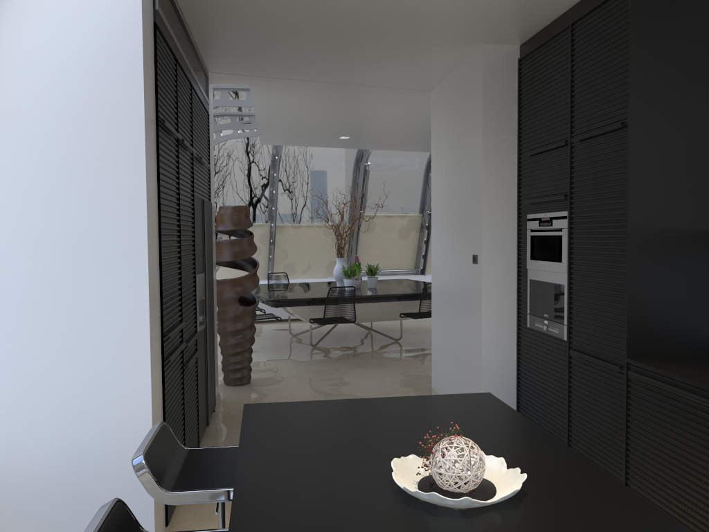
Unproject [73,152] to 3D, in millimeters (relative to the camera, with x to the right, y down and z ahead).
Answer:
(-1239, -500, 2710)

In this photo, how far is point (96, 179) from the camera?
2.73m

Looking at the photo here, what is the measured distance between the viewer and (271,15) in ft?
12.7

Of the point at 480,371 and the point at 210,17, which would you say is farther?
the point at 480,371

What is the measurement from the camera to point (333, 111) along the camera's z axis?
6.88 metres

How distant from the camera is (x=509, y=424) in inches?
83.5

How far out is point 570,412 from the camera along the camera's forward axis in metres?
3.85

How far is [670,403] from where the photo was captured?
2.90 meters

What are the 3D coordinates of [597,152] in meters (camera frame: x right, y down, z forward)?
(1.38, -0.64, 3.48)

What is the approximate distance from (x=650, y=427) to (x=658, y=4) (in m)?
2.15

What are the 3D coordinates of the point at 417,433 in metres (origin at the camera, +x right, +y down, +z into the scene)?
(0.21, 0.55, 2.02)

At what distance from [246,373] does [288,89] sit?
9.31 ft

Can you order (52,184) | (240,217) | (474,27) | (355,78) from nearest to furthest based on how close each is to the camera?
(52,184)
(474,27)
(355,78)
(240,217)

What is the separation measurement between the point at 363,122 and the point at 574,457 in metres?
6.24

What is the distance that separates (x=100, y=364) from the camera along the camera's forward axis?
9.08 ft

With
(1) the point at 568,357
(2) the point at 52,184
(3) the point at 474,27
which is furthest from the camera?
(3) the point at 474,27

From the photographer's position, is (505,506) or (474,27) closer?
(505,506)

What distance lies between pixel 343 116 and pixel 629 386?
4863 millimetres

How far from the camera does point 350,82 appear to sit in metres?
5.55

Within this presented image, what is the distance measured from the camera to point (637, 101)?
3161 mm

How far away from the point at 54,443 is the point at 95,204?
1.09 metres

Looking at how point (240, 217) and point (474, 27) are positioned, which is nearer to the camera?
point (474, 27)

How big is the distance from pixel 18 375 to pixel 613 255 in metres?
3.02
